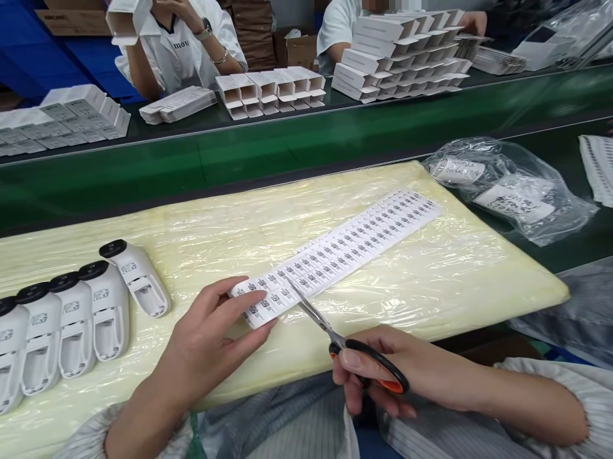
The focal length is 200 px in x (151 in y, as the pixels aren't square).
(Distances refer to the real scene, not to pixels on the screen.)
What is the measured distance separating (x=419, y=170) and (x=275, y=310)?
423 millimetres

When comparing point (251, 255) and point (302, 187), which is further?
point (302, 187)

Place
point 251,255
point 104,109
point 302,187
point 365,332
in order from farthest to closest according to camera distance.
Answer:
point 104,109 → point 302,187 → point 251,255 → point 365,332

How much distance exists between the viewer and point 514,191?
353 mm

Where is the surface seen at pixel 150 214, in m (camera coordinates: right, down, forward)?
(-0.274, -0.034, 0.323)

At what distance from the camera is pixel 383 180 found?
15.37 inches

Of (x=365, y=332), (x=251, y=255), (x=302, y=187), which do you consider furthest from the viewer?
(x=302, y=187)

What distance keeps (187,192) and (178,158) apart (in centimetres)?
14.6

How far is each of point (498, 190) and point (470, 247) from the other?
0.151 metres

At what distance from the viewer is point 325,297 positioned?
10.49 inches

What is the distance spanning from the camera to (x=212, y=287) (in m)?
0.199

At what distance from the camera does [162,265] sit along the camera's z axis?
0.279m

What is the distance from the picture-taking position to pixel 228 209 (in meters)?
0.336

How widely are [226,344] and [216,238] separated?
187 mm

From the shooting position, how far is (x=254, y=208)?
34.1cm

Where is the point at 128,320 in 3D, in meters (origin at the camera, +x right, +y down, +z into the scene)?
(-0.225, 0.153, 0.234)

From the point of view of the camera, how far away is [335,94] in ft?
2.273

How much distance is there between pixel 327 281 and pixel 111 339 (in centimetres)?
27.4

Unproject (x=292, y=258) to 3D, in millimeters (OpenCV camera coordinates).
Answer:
(-22, 54, 280)

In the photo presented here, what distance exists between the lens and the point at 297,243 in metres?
0.307

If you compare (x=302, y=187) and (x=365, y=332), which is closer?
(x=365, y=332)

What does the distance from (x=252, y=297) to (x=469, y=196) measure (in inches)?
17.68
